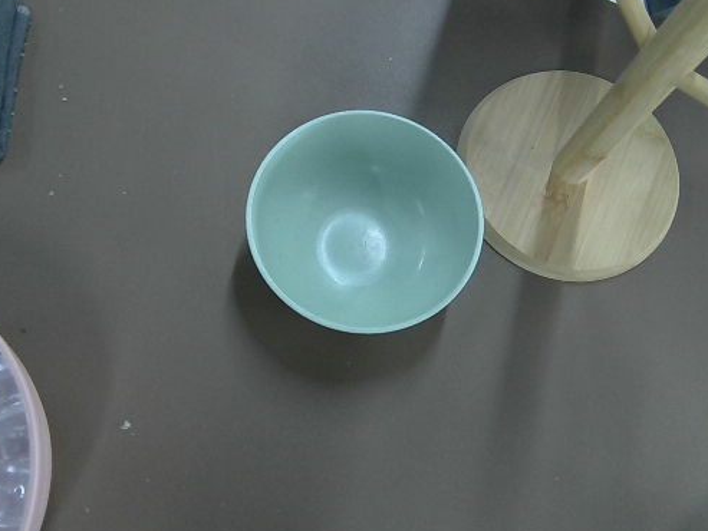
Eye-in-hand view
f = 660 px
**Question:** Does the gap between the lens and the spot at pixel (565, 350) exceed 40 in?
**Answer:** No

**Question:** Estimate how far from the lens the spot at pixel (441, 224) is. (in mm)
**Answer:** About 402 mm

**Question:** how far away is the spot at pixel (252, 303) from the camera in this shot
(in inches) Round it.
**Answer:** About 16 in

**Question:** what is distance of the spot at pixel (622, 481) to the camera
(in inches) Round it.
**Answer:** About 16 in

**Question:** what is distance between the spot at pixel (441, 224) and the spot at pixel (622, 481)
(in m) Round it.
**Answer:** About 0.19 m

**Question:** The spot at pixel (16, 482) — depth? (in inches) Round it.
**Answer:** About 12 in

